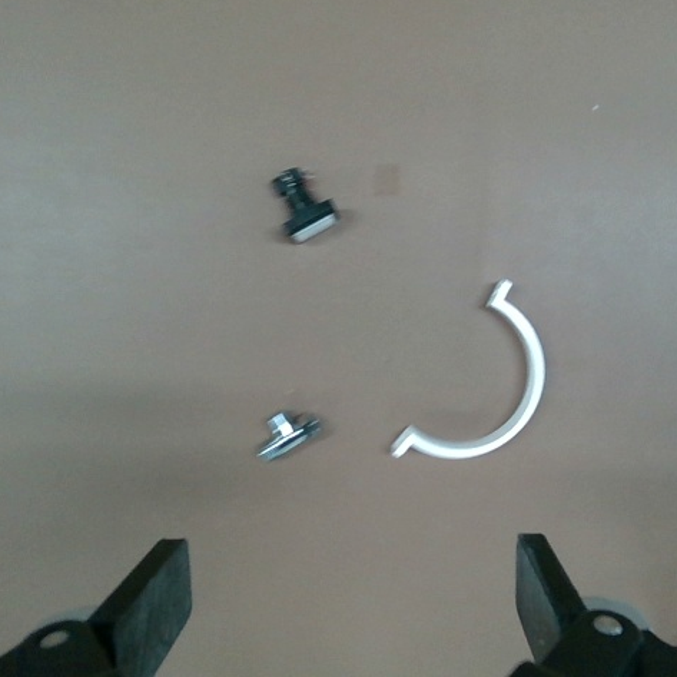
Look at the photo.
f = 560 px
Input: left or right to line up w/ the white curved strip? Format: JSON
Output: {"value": "right"}
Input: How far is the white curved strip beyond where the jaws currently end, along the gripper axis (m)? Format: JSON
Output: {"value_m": 0.369}
